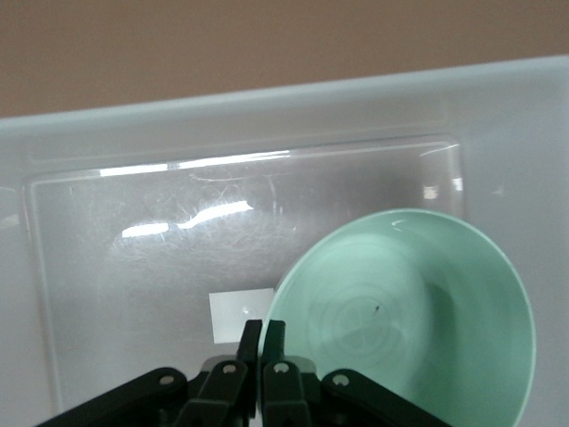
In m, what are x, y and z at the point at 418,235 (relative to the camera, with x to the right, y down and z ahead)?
(0.063, 0.010, 0.167)

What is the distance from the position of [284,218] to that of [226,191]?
0.141 ft

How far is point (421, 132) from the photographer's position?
9.16 inches

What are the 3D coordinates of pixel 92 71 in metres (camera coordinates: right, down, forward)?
(-0.132, -0.097, 0.247)

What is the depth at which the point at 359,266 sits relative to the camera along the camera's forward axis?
0.600ft

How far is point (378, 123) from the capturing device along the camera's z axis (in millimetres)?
216

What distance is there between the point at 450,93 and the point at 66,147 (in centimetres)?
21.2

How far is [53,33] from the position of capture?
0.810ft

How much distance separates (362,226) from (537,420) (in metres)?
0.206

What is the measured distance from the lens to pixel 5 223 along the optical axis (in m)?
0.238

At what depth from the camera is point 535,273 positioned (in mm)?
238

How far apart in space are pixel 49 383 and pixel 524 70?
0.336 metres

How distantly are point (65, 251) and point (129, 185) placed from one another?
0.066 metres

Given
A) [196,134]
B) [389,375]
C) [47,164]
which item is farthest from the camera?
[47,164]

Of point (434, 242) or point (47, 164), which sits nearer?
point (434, 242)

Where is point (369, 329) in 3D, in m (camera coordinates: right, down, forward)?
(0.045, 0.061, 0.189)

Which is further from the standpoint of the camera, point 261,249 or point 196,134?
point 261,249

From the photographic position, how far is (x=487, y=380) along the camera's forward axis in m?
0.155

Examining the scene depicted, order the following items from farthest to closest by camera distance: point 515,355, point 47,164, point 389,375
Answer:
point 47,164
point 389,375
point 515,355

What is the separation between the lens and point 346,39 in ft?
0.780

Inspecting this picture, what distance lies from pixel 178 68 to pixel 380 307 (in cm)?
20.0

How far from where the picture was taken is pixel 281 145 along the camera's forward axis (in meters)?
0.238

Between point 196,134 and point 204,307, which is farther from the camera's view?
point 204,307
